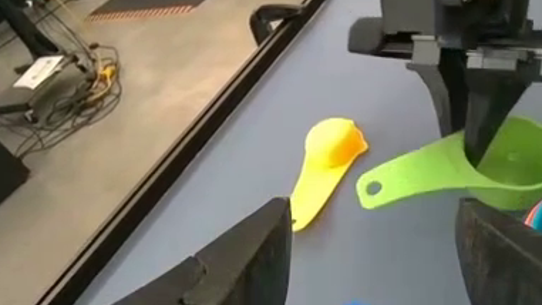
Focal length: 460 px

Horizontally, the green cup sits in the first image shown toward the right.
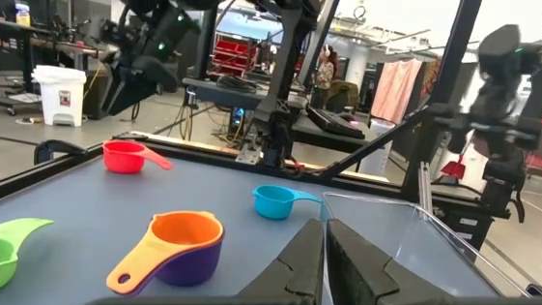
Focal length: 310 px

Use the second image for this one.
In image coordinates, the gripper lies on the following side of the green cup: right.
